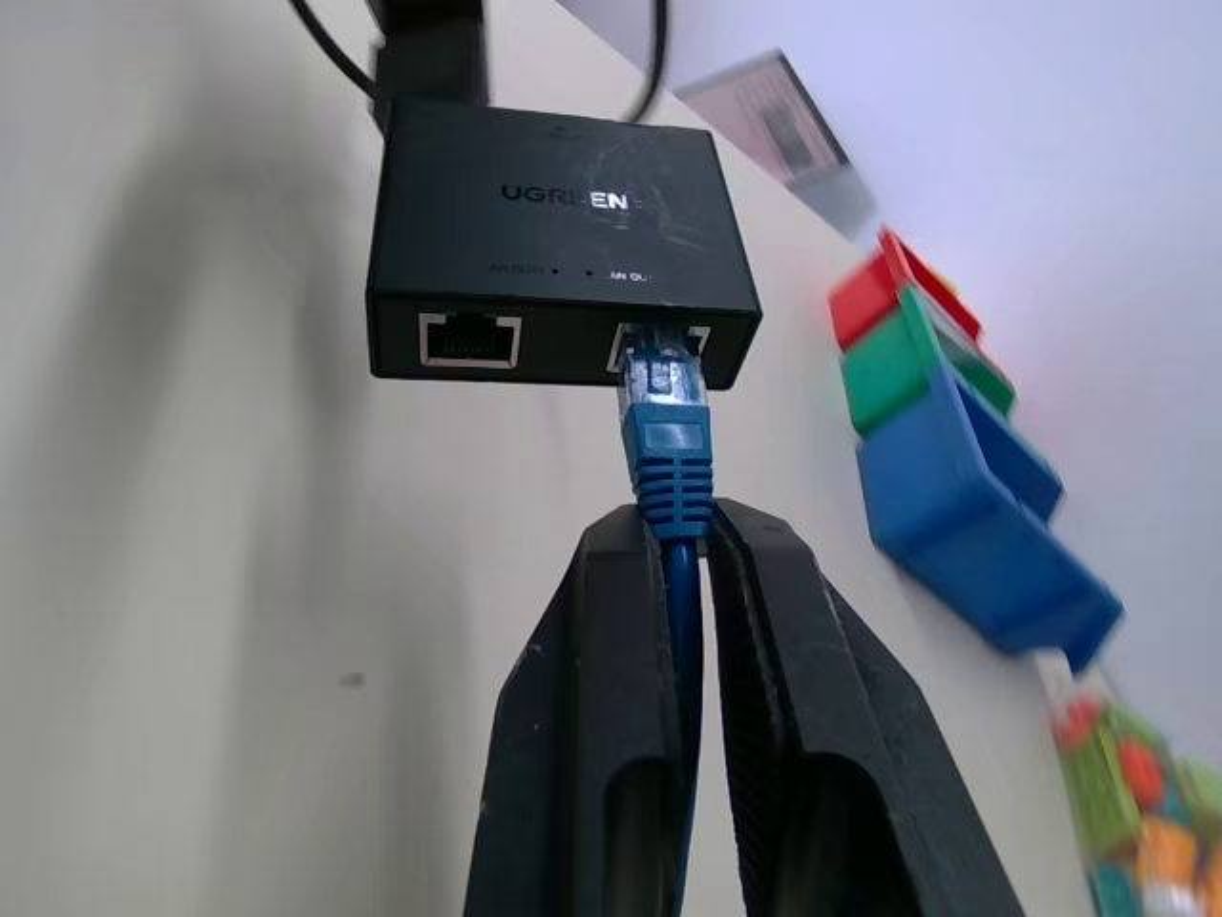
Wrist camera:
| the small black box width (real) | 6.2 centimeters |
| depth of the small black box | 12.4 centimeters |
